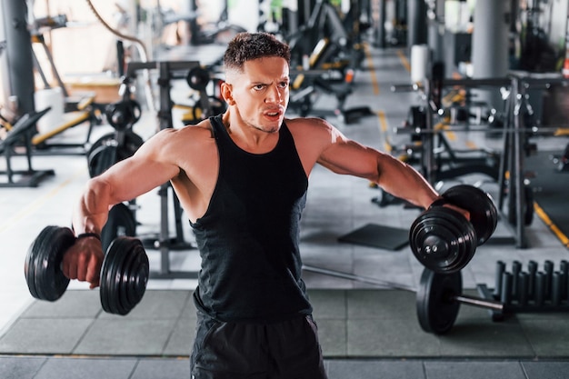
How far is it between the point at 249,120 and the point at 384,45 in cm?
1848

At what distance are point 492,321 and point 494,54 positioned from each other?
513 centimetres

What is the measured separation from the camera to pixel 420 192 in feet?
6.81

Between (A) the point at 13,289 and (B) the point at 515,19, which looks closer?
(A) the point at 13,289

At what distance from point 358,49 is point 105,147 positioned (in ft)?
35.2

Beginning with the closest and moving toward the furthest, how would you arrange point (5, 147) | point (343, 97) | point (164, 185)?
point (164, 185) → point (5, 147) → point (343, 97)

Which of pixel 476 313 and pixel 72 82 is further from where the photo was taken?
pixel 72 82

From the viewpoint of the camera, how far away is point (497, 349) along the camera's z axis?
346cm

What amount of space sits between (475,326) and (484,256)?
1080 mm

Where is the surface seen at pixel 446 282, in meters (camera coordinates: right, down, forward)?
(0.77, 0.44, 3.59)

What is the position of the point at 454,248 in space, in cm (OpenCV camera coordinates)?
(45, 16, 199)

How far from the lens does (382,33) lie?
1958 centimetres

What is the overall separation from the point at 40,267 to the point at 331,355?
6.41 feet

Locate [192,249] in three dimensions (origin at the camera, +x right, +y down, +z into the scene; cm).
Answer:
(-61, 40, 499)

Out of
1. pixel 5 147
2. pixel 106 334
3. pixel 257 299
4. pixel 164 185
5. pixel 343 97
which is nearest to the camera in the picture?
pixel 257 299

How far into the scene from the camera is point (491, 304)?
3613mm

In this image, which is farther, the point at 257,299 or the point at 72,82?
the point at 72,82

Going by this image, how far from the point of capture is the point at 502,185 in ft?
17.6

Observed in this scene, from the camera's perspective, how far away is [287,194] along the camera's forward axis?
1.93 metres

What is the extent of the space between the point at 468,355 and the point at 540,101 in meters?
5.47

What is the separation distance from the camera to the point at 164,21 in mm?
12523

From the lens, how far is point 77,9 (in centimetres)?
1345

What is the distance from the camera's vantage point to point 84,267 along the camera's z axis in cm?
174
